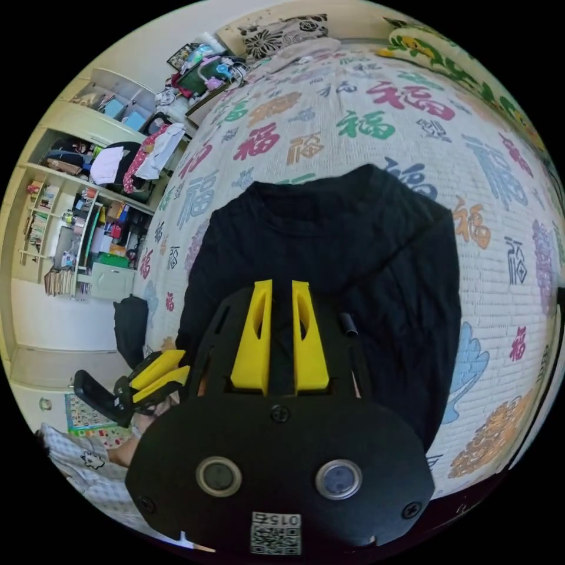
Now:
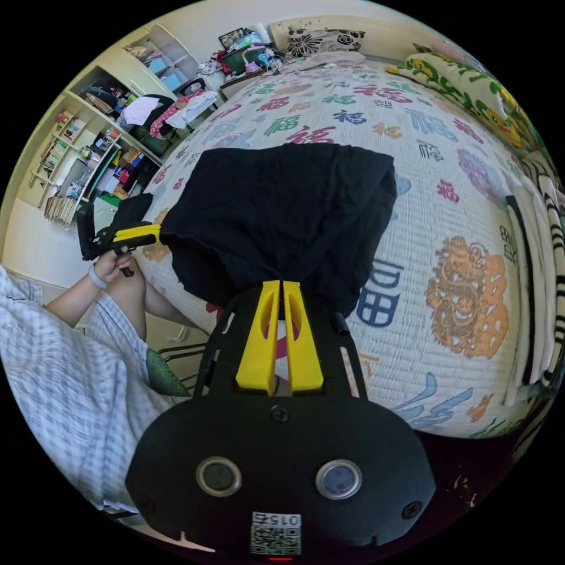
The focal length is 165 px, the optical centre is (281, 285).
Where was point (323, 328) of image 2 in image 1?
on the gripper
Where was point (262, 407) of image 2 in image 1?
on the gripper
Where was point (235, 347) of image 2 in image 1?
on the gripper
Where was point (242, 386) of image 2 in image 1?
on the gripper
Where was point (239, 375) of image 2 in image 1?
on the gripper
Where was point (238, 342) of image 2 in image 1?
on the gripper
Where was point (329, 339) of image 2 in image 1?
on the gripper
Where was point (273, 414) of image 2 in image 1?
on the gripper
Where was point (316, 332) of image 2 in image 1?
on the gripper
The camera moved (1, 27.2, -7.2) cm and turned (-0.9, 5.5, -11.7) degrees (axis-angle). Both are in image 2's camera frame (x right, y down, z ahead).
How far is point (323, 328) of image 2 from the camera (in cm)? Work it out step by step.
Match in image 1: it moves with the camera, so can't triangulate
Estimated depth ~ 8.0 cm
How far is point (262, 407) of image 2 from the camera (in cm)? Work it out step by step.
Match in image 1: it moves with the camera, so can't triangulate
Estimated depth ~ 4.5 cm
